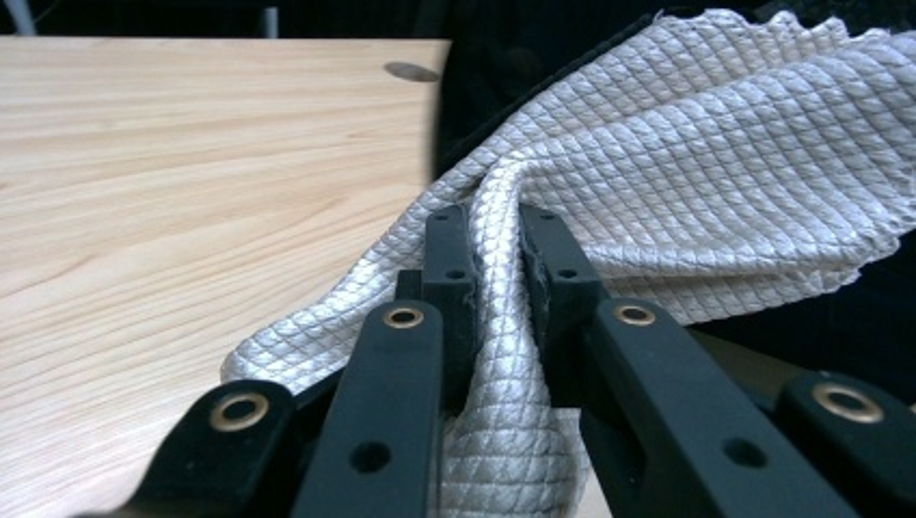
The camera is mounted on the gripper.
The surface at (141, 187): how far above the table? 0.0 cm
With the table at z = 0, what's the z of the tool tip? 8.5 cm
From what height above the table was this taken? 14.7 cm
